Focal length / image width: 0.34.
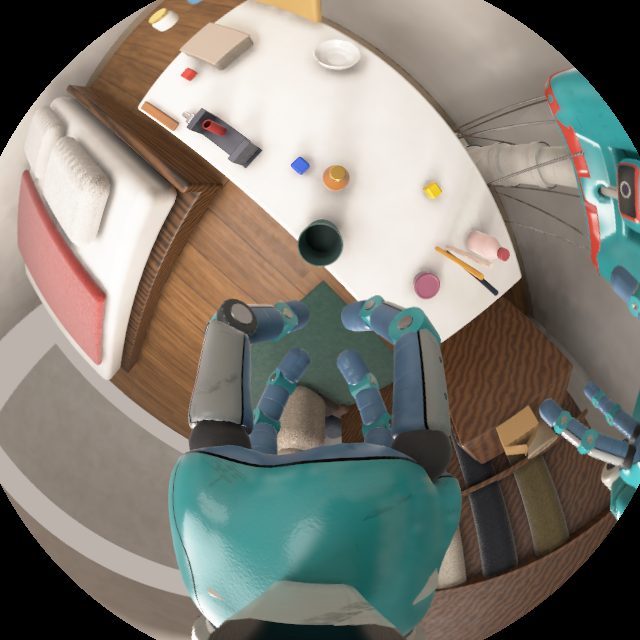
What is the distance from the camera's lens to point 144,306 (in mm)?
1224

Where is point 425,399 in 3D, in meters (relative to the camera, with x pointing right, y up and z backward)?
(0.026, -0.019, -0.046)

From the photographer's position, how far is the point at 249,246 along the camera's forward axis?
1.218 metres

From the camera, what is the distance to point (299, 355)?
4.98 inches

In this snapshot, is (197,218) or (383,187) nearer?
(383,187)

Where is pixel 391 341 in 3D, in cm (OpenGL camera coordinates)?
(2.7, -0.8, -7.8)

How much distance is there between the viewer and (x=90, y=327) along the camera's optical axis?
861 millimetres

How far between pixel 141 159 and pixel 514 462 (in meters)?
2.463

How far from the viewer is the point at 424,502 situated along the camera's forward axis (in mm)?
24

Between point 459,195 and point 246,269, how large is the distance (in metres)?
1.212

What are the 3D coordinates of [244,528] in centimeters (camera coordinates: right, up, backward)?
(-1.2, -3.3, -2.1)

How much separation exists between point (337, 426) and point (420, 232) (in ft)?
6.372

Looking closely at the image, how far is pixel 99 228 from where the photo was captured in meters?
0.623

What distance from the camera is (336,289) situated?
1350 millimetres

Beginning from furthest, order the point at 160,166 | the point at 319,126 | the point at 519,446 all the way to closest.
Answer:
the point at 160,166 → the point at 519,446 → the point at 319,126

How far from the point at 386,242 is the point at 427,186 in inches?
7.03

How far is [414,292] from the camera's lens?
22.26 inches

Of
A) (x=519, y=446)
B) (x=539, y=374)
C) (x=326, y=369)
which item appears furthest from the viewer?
(x=326, y=369)

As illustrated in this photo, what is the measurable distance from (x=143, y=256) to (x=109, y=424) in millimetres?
4299

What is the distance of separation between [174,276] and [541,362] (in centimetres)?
211.4

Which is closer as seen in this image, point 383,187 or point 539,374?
point 383,187

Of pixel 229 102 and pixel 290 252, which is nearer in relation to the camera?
pixel 229 102

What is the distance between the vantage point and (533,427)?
0.377 metres
